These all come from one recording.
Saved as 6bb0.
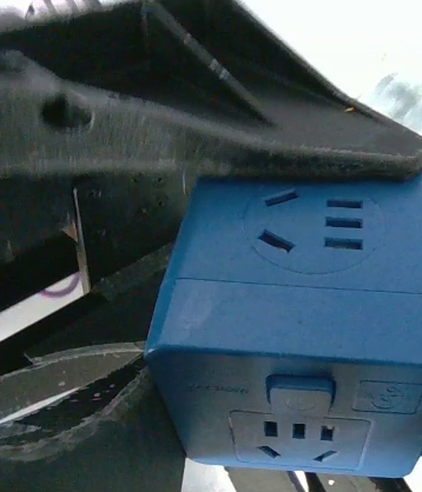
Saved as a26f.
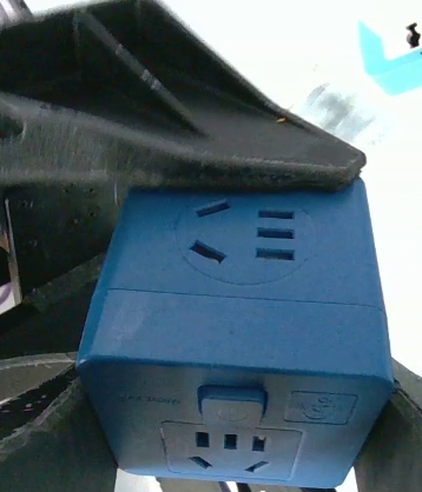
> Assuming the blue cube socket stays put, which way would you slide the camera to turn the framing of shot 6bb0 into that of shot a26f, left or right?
right
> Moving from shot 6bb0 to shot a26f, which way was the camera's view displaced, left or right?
right
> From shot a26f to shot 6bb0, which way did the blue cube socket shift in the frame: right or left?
right
